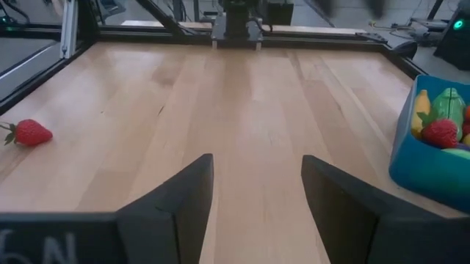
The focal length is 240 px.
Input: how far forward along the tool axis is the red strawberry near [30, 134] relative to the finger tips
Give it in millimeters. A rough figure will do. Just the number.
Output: 178
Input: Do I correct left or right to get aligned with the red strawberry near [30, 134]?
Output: left
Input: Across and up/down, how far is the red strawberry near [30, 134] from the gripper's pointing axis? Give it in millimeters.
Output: left 266; down 51
